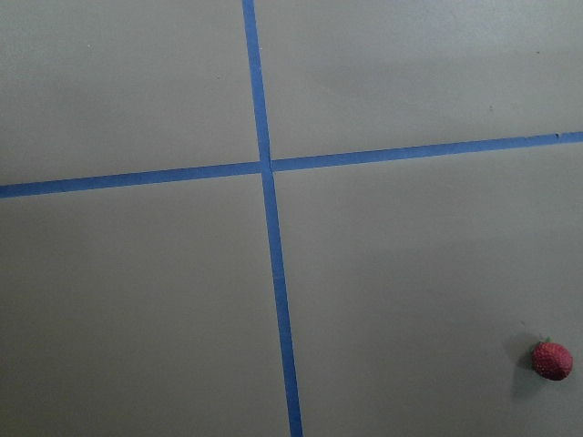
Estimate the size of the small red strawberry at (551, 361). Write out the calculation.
Real size ≈ 3.0 cm
Edge pixels: (543, 377), (560, 344)
Size in the image = √((560 − 543)² + (377 − 344)²) = 37 px
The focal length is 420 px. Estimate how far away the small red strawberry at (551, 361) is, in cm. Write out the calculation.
Distance from the camera = focal length × real size / size in the image = 420 × 3.0 / 37 = 34.1 cm
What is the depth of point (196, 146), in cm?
34.7
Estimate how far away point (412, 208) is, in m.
0.361
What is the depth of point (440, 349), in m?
0.357
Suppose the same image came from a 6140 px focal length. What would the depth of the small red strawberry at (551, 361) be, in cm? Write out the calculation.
Distance from the camera = focal length × real size / size in the image = 6140 × 3.0 / 37 = 497.8 cm
